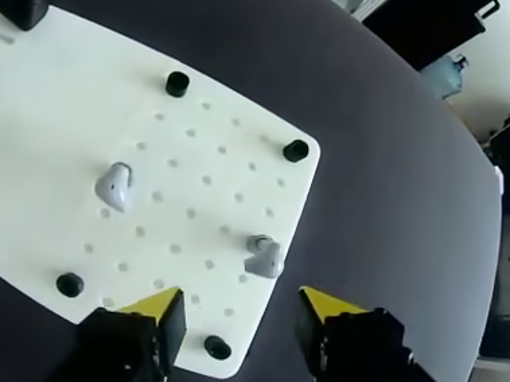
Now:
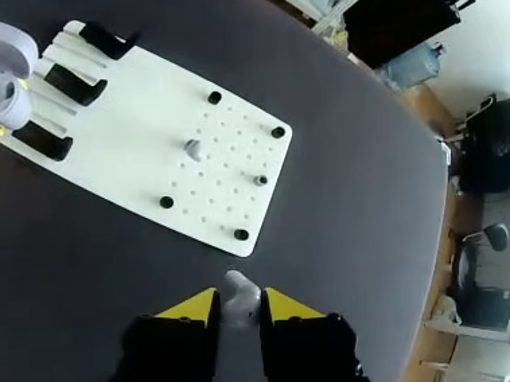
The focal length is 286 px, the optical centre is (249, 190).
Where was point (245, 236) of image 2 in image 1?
[225, 351]
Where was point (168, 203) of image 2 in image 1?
[73, 288]
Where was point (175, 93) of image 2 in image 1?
[108, 77]
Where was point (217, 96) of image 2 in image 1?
[182, 81]
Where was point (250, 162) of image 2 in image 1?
[241, 207]
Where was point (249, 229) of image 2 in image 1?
[233, 338]
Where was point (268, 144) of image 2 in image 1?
[277, 173]
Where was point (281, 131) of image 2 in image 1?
[303, 148]
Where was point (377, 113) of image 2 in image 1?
[432, 126]
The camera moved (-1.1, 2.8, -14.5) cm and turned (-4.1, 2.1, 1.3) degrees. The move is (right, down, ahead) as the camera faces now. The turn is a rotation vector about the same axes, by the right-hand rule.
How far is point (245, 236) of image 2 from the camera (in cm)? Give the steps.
In image 1: (225, 351)
Lens distortion: too large to triangulate
Estimated depth ≈ 28.2 cm
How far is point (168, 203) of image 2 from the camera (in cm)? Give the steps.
In image 1: (73, 288)
Lens distortion: too large to triangulate
Estimated depth ≈ 25.4 cm
